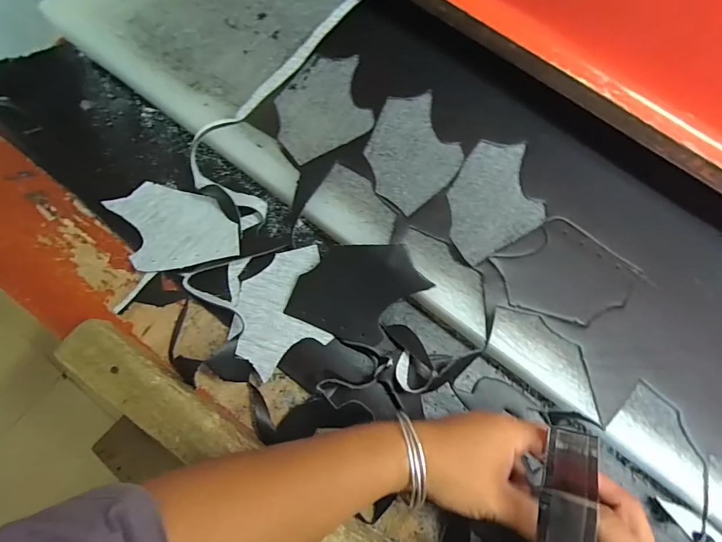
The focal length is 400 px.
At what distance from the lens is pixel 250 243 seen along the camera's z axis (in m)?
0.42

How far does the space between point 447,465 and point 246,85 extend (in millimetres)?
416

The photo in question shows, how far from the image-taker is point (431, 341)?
0.41 m

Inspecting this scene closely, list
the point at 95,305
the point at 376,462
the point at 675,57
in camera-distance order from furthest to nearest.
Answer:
the point at 95,305, the point at 675,57, the point at 376,462

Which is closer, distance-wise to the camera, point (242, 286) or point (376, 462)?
point (376, 462)

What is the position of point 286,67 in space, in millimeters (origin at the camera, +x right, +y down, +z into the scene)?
(-83, -224, 438)

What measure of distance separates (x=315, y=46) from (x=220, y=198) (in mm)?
201

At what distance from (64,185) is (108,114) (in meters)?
0.09

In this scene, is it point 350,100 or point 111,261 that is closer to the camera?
point 111,261

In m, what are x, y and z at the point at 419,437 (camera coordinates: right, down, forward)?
(0.041, 0.116, 0.275)

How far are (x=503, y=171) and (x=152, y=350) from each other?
0.39m

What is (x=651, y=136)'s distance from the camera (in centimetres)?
37.7

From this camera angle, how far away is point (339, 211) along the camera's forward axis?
1.322 feet

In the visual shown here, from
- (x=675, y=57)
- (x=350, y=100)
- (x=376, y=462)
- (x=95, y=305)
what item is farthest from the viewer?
(x=350, y=100)

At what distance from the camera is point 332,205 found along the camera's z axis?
404 millimetres

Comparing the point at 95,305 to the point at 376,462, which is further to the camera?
the point at 95,305

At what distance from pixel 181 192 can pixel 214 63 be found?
147 mm

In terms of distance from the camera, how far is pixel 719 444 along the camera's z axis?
14.17 inches

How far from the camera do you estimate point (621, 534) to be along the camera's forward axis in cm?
26.0

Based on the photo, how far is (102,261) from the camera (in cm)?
38.3

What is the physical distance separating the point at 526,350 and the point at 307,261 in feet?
0.76

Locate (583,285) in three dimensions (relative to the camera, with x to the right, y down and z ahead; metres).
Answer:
(0.220, 0.015, 0.392)

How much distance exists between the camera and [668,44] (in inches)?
12.81
